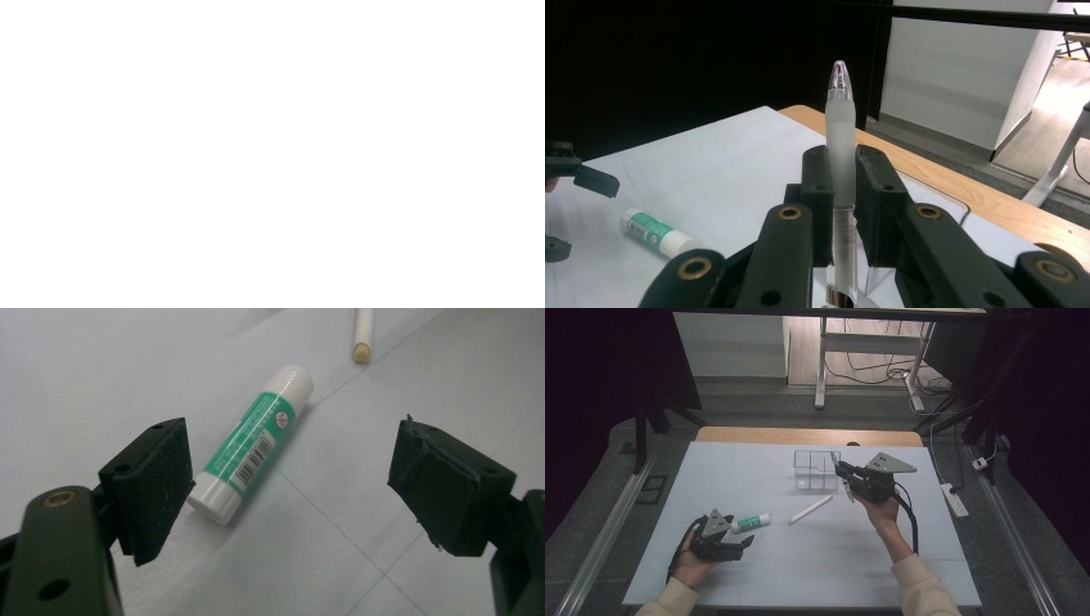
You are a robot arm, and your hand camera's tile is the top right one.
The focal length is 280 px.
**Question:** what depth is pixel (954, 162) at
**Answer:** 5.1 ft

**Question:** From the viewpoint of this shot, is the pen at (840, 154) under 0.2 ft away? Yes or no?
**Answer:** no

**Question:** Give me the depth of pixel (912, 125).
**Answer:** 5.9 ft

